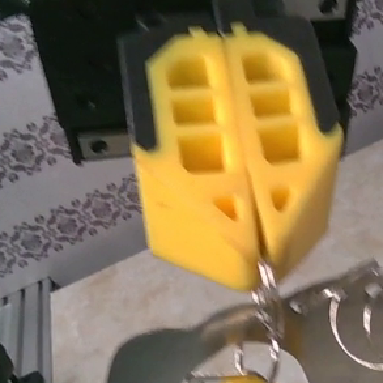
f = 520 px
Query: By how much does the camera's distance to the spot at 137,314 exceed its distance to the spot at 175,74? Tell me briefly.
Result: 21.9 inches farther.
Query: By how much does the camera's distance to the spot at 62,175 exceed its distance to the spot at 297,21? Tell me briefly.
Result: 25.7 inches farther.
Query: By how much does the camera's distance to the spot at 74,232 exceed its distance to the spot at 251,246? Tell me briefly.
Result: 28.5 inches farther.
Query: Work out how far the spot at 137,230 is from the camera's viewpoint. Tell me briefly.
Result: Roughly 33.9 inches.
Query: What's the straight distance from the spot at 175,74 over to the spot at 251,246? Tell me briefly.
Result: Close to 2.0 inches.
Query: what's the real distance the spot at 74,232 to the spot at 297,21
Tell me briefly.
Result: It's about 28.8 inches.
